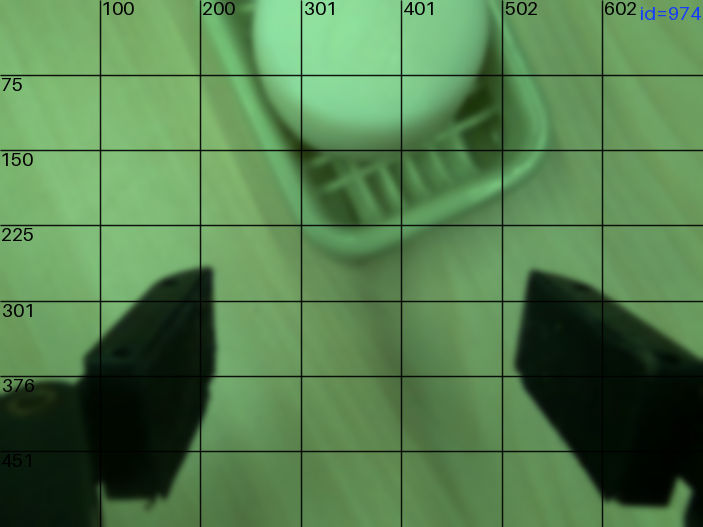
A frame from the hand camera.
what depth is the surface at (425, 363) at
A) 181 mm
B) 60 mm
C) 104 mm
A
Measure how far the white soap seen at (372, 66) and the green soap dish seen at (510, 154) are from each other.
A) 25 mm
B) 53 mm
B
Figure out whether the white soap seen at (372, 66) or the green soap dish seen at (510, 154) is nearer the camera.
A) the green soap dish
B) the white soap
B
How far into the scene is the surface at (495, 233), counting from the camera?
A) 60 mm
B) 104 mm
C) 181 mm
C
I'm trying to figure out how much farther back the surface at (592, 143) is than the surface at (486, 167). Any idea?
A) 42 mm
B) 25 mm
B
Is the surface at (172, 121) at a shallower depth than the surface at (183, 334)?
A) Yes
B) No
B
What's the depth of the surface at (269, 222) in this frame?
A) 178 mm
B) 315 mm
A
